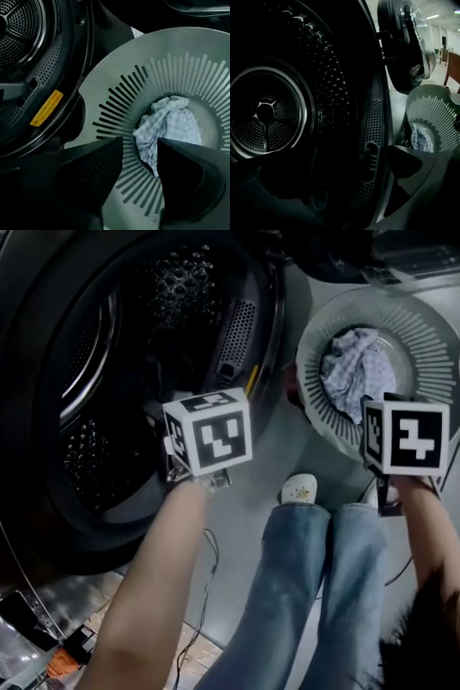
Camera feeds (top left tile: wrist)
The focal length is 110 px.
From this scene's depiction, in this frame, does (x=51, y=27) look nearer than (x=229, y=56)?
No

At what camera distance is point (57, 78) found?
0.754 feet

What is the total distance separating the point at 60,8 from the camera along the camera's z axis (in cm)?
14.5

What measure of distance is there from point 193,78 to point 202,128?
189mm

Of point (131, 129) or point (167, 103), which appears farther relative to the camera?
point (131, 129)

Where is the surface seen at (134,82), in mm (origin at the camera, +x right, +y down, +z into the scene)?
(49, -81, 276)

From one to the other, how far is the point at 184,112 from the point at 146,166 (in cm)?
20.6

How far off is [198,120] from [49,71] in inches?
17.73

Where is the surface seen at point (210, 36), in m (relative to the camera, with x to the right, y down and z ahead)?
(0.161, -0.128, 0.121)

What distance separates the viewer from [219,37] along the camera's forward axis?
0.363ft

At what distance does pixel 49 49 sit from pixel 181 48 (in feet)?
0.929

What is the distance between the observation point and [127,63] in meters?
0.221

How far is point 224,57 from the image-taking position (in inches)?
5.30

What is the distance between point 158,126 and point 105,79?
7.64 inches

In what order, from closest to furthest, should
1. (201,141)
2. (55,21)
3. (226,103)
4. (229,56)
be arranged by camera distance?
(229,56), (55,21), (226,103), (201,141)

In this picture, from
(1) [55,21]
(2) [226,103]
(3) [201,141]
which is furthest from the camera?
(3) [201,141]

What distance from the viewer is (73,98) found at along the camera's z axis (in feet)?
0.894

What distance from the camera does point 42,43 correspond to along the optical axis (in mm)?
202

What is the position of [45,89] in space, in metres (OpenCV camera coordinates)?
(-0.150, -0.046, 0.234)

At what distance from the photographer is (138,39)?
0.574ft

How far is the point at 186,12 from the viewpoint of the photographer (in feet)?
0.313

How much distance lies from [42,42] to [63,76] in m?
0.088

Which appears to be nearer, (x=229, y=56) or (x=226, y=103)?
(x=229, y=56)
